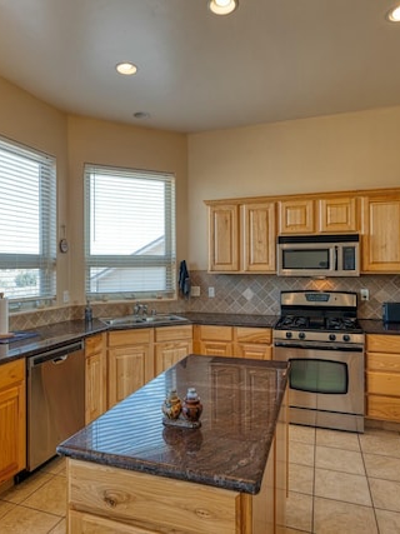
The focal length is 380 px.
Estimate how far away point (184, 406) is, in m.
1.297
